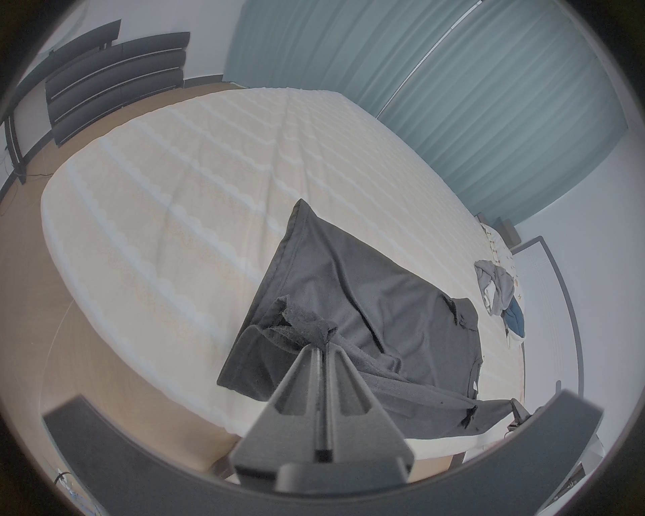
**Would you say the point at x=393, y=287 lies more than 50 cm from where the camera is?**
nope

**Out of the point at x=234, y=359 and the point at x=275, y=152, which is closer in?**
the point at x=234, y=359

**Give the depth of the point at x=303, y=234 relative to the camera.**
roughly 23.7 cm

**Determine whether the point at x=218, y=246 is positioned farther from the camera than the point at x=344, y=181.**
nope

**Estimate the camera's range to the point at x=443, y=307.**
roughly 34.0 cm

